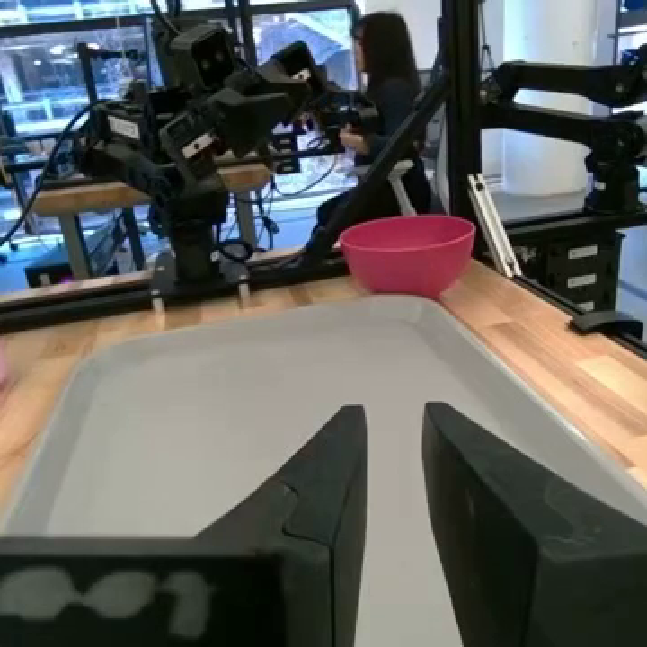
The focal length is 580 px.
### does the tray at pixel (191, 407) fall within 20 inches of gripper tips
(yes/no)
Yes.

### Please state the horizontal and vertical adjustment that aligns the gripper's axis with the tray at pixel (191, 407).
Left by 5.5 inches and down by 6.8 inches.

